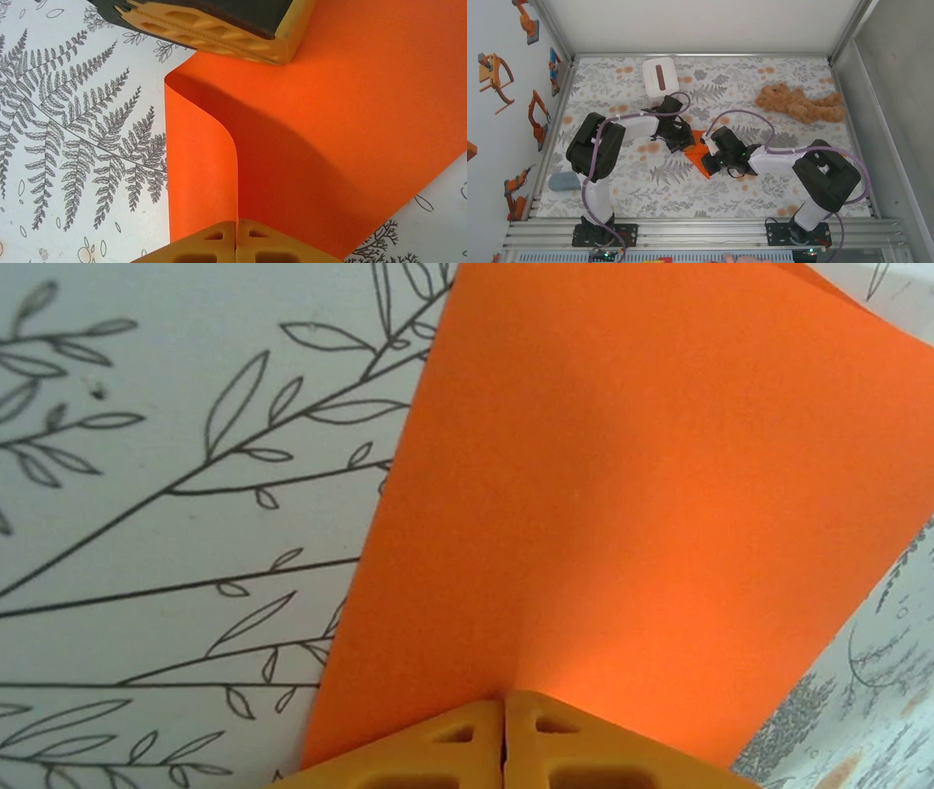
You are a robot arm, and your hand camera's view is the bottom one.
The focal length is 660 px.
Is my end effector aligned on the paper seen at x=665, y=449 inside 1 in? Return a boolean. false
